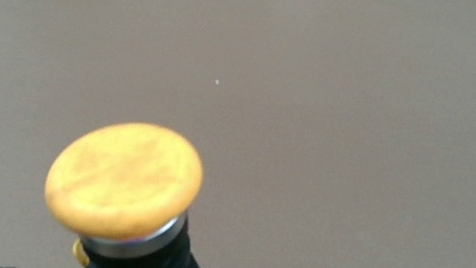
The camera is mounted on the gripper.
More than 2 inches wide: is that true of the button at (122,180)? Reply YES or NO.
NO
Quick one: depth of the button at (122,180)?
Depth: 10.4 centimeters.
